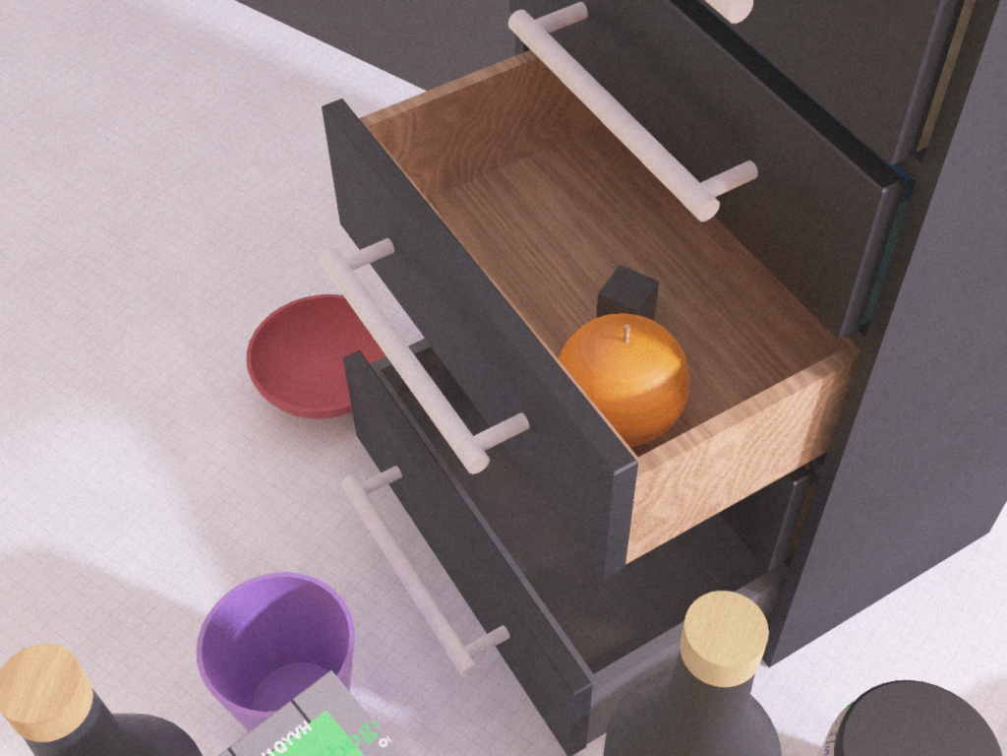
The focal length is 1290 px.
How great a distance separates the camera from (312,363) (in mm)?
920

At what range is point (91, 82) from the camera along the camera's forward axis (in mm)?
1120

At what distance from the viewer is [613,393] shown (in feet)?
1.91

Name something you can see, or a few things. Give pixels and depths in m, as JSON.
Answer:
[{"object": "cup", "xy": [273, 643], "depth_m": 0.760}, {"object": "block", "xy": [628, 294], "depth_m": 0.647}]

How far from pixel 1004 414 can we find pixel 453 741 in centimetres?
35.9

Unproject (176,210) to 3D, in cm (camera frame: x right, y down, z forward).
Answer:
(-26.0, -13.3, 102.3)

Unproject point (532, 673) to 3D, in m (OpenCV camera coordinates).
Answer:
(0.016, 0.166, 0.723)

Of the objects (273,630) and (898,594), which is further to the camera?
(898,594)

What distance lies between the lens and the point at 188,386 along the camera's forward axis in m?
0.91

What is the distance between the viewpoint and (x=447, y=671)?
30.62 inches

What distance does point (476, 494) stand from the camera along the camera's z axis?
84.1 cm

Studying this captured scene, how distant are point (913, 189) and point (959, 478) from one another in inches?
10.85

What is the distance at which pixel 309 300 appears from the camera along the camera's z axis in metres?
0.92

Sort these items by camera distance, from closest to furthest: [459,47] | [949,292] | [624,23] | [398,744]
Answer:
[949,292], [624,23], [398,744], [459,47]

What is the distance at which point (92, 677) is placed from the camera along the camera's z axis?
0.78 m

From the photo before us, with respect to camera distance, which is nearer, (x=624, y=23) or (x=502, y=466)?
(x=624, y=23)

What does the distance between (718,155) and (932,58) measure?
0.463 ft

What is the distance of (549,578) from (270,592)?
6.95 inches
